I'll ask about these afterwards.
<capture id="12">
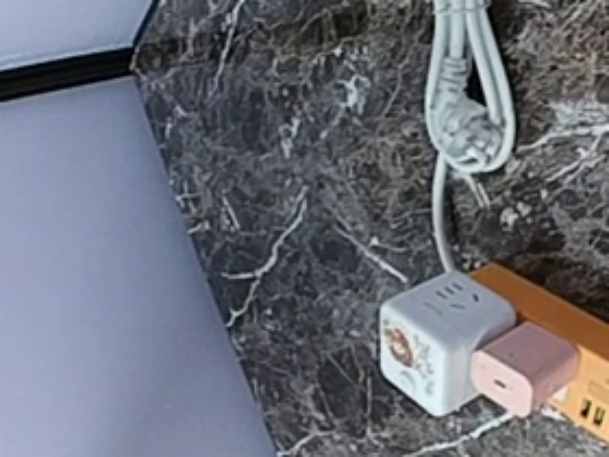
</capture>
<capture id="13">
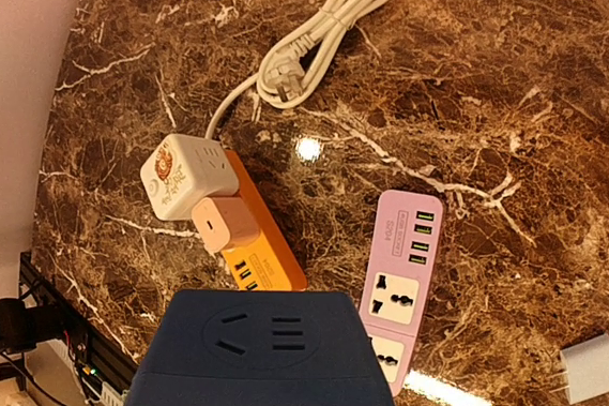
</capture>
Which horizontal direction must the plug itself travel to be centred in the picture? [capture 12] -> Left.
